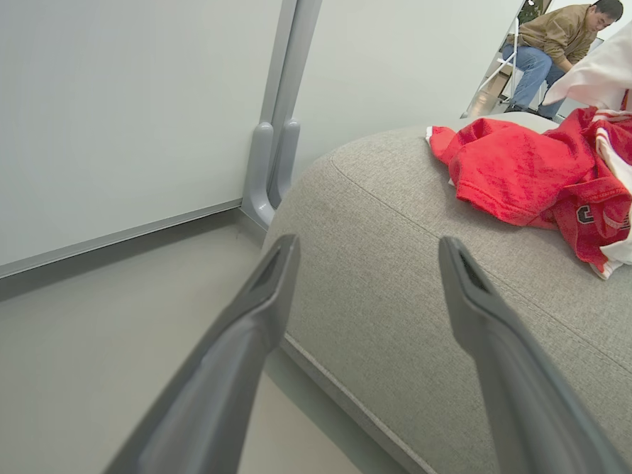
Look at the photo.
As for the seat @ column 406, row 315 and the grey post @ column 279, row 164, the farther away is the grey post.
As for the clothing @ column 528, row 168 and point column 86, row 128, the farther away is point column 86, row 128.
As for point column 328, row 301 and point column 107, row 345, the farther away is point column 107, row 345.
As for point column 130, row 122 and point column 44, row 59, the farther away is point column 130, row 122.
Along the camera's viewing axis, point column 328, row 386 is 16.6 inches out.
